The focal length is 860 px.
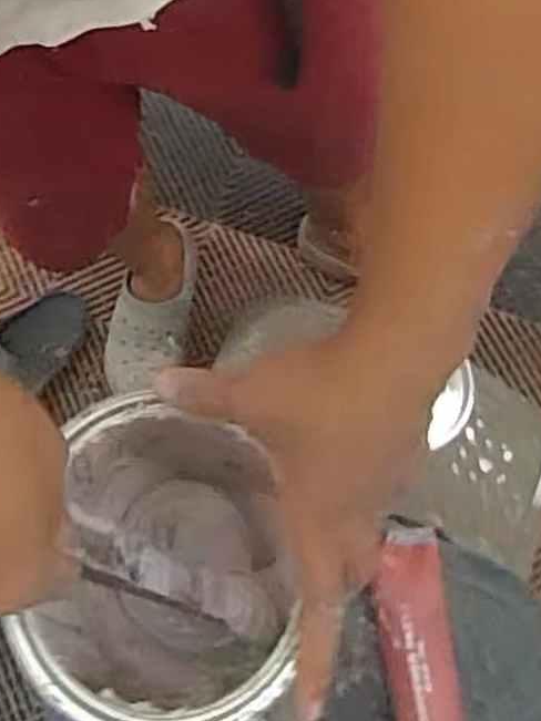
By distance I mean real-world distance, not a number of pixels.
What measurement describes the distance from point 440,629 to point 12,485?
37.4 centimetres

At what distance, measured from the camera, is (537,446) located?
0.947 meters

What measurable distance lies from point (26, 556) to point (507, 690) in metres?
0.405

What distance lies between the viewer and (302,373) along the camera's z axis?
0.389 m

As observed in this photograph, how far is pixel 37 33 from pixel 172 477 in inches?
12.69

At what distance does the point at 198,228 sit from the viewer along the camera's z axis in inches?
51.83

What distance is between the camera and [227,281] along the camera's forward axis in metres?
1.289

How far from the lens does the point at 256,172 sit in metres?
1.316

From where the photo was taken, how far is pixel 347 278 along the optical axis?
123.1 cm

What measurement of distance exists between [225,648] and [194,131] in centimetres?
91.8

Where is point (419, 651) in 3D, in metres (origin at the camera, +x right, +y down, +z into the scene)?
(0.095, 0.183, 0.607)

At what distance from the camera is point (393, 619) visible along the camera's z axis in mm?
614

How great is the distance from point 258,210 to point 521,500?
1.940ft

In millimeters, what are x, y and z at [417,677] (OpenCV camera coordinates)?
(93, 197, 605)

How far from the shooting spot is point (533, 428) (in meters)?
0.952

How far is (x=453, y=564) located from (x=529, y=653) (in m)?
0.074

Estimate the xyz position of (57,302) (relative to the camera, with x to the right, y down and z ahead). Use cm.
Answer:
(-32.0, -9.1, 126.6)

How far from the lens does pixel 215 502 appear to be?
0.615 m
